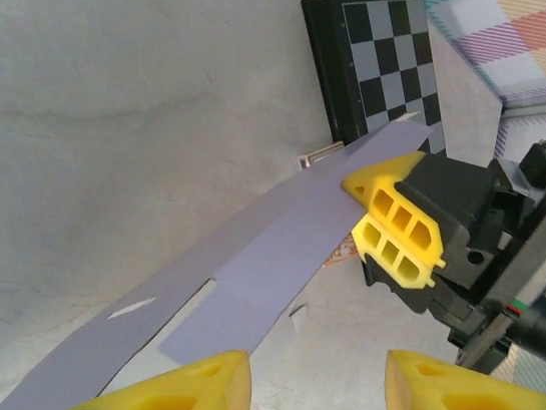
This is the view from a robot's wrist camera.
<question>Before grasping, the arm should get the black-and-white checkerboard at (385,60) into the image centre. Should the camera yaw right or left?
[a] left [b] right</question>
<answer>[b] right</answer>
<question>If the image were mistakenly rotated a full 360 degrees, which side of centre would the black-and-white checkerboard at (385,60) land on, right or left?
[a] right [b] left</question>
<answer>[a] right</answer>
